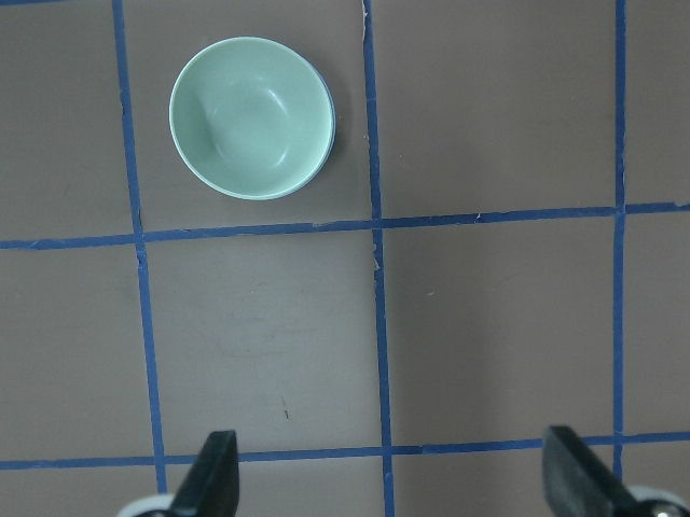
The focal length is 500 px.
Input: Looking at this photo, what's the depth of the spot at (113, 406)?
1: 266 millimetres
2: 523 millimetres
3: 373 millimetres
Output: 2
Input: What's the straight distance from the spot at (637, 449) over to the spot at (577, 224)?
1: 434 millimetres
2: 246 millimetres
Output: 2
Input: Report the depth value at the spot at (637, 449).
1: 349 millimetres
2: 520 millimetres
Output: 2
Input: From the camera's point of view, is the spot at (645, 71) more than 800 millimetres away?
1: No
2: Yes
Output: 1
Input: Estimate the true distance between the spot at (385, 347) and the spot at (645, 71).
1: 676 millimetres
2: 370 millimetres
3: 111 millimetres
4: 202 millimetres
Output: 2
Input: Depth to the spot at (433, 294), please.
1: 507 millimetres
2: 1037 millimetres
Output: 1
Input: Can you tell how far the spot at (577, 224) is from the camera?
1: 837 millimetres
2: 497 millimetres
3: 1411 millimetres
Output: 2
